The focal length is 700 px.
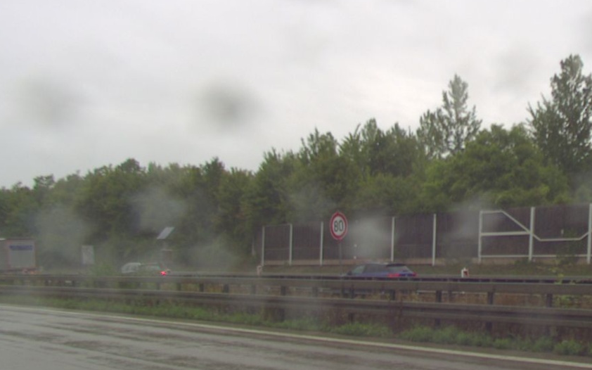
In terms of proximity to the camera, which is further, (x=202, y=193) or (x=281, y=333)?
(x=202, y=193)

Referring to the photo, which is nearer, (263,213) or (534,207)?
(534,207)

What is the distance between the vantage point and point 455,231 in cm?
4519

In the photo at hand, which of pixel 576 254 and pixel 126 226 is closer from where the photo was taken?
pixel 576 254

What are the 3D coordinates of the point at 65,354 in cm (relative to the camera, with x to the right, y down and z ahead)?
(-376, 276, 1244)

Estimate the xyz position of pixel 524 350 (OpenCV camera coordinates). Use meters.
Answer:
(3.81, 2.68, 11.15)

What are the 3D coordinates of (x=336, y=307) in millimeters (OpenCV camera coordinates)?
(915, 2691, 15944)

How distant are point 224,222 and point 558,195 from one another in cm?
3733

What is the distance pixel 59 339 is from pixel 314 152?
45.8m

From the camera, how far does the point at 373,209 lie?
51115 millimetres

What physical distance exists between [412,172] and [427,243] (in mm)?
24363

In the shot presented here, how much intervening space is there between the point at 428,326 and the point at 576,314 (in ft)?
13.1

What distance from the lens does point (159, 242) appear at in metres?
76.0

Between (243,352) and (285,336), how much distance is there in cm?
249

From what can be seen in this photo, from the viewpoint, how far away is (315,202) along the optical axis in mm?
56999

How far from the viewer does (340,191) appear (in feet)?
180

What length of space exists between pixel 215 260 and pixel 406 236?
25228 millimetres

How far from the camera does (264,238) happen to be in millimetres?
62331

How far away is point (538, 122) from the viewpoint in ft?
202

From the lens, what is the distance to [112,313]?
938 inches

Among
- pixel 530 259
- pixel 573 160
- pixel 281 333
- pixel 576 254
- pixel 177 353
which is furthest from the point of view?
pixel 573 160

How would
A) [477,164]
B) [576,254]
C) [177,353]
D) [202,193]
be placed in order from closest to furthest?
[177,353] < [576,254] < [477,164] < [202,193]

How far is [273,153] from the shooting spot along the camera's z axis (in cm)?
6648
